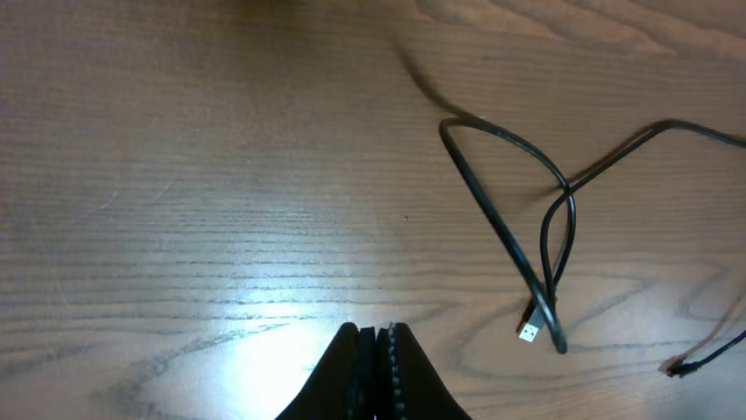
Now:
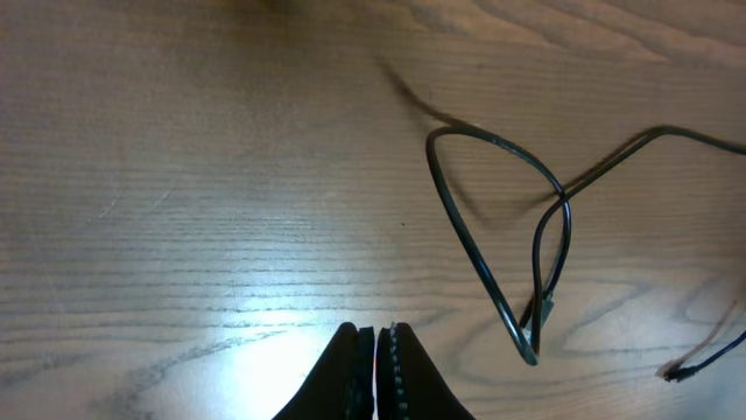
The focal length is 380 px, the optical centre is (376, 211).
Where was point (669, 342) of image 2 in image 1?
[672, 337]
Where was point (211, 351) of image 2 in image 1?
[213, 343]
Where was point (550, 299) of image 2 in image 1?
[554, 293]
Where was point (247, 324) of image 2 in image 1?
[250, 317]
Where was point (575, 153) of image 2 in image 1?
[579, 147]
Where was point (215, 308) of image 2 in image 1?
[217, 300]
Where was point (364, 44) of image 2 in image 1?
[368, 35]
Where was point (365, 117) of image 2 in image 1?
[369, 109]
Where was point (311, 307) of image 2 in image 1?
[314, 300]
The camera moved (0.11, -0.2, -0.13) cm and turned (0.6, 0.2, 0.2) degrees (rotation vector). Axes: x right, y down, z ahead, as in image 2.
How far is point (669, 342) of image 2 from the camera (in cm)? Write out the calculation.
Match in image 1: (672, 337)
Lens distortion: small
Without the rotation = (672, 337) rotated by (-0.6, -0.2, -0.2) degrees = (671, 340)
Shift in x = 671 - 669 = 2 px, too small to triangulate
Depth: about 35.3 cm
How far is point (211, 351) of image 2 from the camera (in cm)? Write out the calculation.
Match in image 1: (213, 343)
Lens distortion: small
Without the rotation = (213, 343) rotated by (-0.6, -0.2, -0.2) degrees = (211, 348)
Shift in y = 348 - 351 = -3 px, too small to triangulate
Depth: about 22.1 cm
